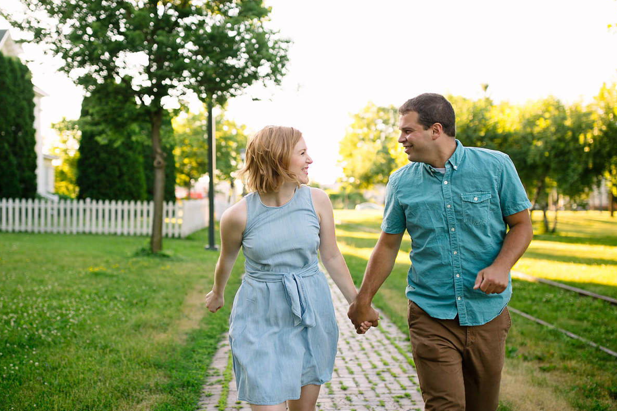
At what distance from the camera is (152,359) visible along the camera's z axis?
6145 mm

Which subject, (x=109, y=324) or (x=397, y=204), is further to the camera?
(x=109, y=324)

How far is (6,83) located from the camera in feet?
80.9

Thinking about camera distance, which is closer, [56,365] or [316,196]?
[316,196]

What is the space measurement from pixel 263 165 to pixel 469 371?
5.21ft

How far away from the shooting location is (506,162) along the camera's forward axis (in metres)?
3.37

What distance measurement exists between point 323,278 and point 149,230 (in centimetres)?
2014

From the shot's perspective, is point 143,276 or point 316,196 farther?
point 143,276

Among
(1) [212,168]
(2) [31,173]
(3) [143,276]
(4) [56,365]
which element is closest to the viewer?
(4) [56,365]

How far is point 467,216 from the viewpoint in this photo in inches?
131

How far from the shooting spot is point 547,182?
34.8 m

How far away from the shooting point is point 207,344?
23.7ft

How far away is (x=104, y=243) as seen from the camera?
62.0ft

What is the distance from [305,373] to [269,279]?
22.1 inches

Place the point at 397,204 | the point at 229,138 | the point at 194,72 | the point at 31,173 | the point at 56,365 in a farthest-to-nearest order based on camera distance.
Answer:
the point at 229,138 → the point at 31,173 → the point at 194,72 → the point at 56,365 → the point at 397,204

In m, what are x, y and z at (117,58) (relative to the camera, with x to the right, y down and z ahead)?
(-4.56, -3.51, 14.46)

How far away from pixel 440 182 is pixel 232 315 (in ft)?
4.51

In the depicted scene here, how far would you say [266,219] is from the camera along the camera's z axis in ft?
11.2

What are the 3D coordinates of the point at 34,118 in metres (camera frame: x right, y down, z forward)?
(-12.55, -3.96, 27.65)

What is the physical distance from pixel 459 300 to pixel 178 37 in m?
12.1

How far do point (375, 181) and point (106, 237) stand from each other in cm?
3799

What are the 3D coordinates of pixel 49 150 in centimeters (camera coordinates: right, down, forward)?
(-2470, -529, 5775)

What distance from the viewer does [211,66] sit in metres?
14.0
